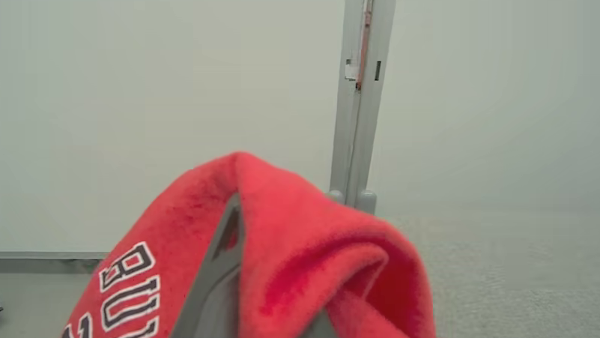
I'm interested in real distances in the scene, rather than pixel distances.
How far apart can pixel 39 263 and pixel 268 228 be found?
1.02 metres

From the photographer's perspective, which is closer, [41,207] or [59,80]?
[59,80]

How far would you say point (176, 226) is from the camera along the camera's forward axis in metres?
0.11

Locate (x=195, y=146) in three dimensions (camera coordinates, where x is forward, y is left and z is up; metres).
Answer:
(0.709, 0.205, 0.044)

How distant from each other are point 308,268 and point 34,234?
0.90 meters

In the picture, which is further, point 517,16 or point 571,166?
point 571,166

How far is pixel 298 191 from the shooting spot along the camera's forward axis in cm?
9.4

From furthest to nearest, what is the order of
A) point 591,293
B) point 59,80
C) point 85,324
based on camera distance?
point 59,80, point 591,293, point 85,324

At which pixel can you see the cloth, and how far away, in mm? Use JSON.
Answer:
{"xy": [301, 258], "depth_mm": 73}

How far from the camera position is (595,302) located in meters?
0.34

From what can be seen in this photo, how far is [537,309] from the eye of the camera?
0.34m

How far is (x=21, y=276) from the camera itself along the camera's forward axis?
2.576 feet

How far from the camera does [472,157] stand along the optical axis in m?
0.79

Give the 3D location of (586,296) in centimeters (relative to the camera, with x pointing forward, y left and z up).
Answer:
(34.7, -24.7, -11.1)

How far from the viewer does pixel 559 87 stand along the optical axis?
2.449ft

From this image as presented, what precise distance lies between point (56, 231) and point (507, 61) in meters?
0.97

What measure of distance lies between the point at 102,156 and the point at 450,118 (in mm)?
686

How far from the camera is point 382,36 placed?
67.2 centimetres
